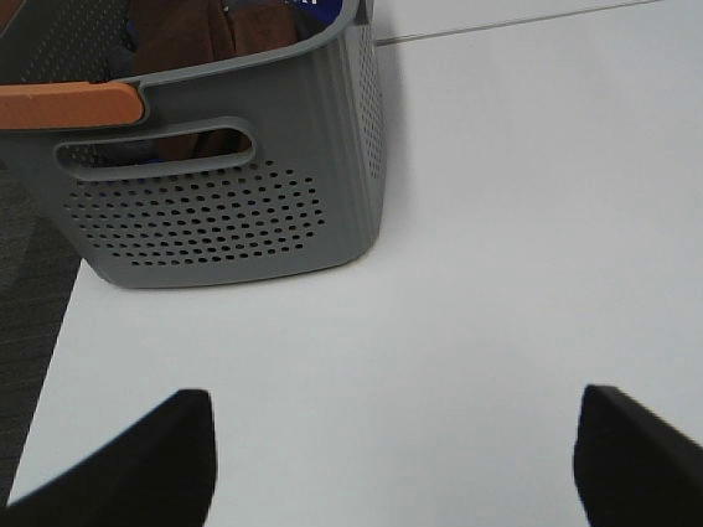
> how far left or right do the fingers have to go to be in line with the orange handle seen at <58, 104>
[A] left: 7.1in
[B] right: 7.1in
A
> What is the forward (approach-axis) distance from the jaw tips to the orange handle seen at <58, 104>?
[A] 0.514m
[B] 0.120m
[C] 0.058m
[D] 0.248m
D
